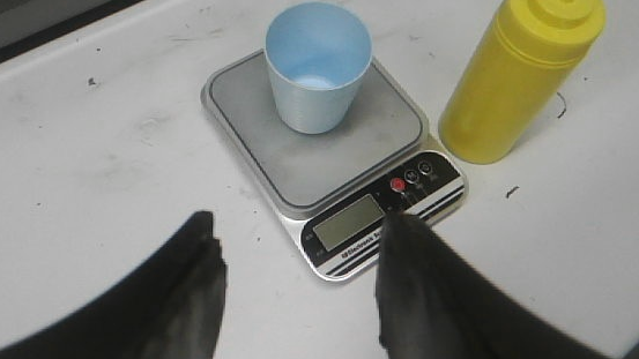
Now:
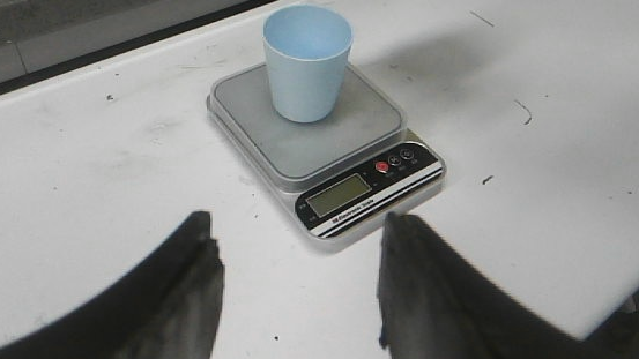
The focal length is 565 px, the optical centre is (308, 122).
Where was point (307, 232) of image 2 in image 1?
[314, 268]
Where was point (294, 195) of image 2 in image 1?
[299, 223]
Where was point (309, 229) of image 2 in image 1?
[316, 265]
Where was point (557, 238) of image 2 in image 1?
[582, 266]
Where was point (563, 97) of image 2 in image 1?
[604, 80]
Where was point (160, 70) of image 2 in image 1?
[147, 43]
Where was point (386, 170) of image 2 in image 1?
[402, 189]
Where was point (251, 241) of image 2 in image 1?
[253, 272]
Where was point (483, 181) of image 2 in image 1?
[507, 194]
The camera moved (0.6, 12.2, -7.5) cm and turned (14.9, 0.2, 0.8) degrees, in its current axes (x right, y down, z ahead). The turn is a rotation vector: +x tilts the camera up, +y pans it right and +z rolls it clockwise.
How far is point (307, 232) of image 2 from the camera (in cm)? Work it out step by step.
Same point in image 1: (314, 268)
Lens distortion: small
With the camera's turn undone = (314, 268) rotated by (-14.9, -0.2, -0.8) degrees = (316, 440)
Shift in y = 440 - 232 = 208 px
Pixels from centre = 440 - 122 = 318 px
Depth = (focal length × move down - pixels from centre × move ahead) / shift = (565 × 12.2 - 318 × (-7.5)) / 208 = (6893 - (-2385)) / 208 = 9278 / 208 = 44.6 cm
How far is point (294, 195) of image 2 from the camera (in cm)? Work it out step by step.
Same point in image 1: (299, 223)
Lens distortion: small
With the camera's turn undone = (299, 223) rotated by (-14.9, -0.2, -0.8) degrees = (299, 386)
Shift in y = 386 - 195 = 191 px
Pixels from centre = 386 - 122 = 264 px
Depth = (focal length × move down - pixels from centre × move ahead) / shift = (565 × 12.2 - 264 × (-7.5)) / 191 = (6893 - (-1980)) / 191 = 8873 / 191 = 46.5 cm
